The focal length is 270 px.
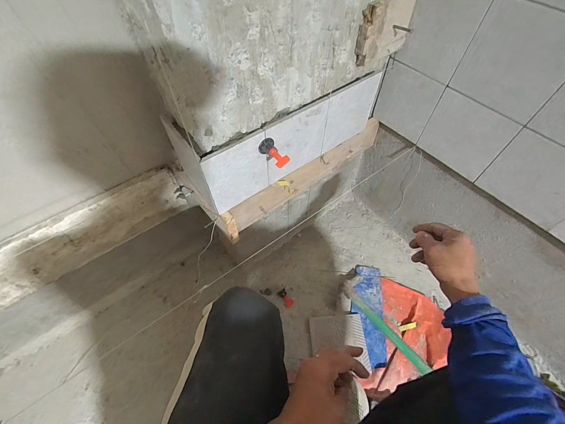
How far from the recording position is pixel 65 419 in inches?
27.29

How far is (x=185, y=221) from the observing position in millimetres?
850

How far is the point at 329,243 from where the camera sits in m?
0.944

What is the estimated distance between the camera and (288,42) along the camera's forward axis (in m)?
0.402

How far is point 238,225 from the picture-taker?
619 mm

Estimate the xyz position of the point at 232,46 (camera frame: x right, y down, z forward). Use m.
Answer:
(-0.066, -0.219, 0.358)

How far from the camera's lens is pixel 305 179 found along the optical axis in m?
0.677

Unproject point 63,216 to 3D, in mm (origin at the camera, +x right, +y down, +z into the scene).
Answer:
(-453, 10, 558)

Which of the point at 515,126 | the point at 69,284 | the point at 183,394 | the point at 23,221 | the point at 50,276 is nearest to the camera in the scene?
the point at 183,394

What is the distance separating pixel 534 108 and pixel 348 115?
313 mm

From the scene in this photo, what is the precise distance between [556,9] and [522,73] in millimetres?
84

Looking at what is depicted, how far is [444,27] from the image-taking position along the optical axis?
483mm

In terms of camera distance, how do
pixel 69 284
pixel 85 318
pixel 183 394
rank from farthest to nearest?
pixel 85 318 → pixel 69 284 → pixel 183 394

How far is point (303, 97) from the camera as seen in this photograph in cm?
50.9

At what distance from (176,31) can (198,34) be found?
0.027 meters

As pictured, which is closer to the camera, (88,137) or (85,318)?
(88,137)

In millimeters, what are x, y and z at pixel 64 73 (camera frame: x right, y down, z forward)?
(-336, -214, 418)

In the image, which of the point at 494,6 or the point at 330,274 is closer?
the point at 494,6

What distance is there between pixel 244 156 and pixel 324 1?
0.260 m

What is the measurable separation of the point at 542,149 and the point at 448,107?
6.93 inches

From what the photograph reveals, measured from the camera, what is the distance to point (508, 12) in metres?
0.413

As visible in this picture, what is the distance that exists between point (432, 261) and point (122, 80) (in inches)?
23.49

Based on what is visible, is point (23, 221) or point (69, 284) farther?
point (69, 284)
